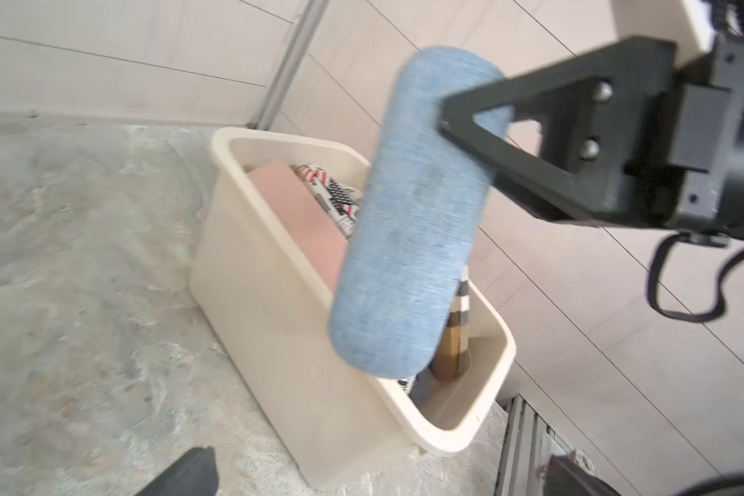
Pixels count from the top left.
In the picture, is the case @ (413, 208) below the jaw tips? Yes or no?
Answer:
No
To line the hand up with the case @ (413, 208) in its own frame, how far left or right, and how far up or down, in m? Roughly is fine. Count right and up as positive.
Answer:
0.01, 0.03
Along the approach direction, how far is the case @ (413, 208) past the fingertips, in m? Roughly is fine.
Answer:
0.09
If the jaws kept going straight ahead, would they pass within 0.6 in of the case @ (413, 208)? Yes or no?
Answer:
No
